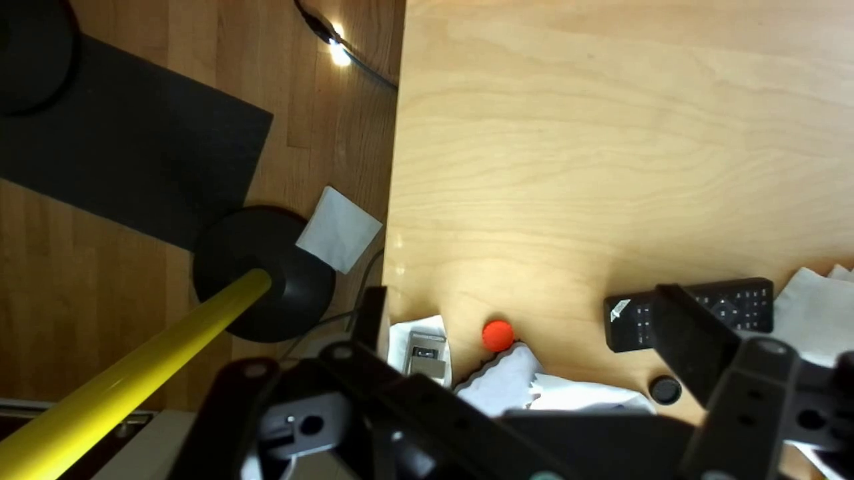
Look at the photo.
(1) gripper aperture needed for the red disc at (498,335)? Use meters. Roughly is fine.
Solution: Approx. 0.03 m
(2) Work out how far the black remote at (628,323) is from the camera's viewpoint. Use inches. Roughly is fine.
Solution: Approx. 18 in
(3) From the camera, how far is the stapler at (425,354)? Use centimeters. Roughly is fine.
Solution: Approx. 48 cm
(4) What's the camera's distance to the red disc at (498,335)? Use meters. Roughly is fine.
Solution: Approx. 0.49 m
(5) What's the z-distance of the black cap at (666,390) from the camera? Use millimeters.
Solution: Approx. 503 mm
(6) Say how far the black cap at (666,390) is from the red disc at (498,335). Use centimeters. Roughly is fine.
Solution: Approx. 19 cm
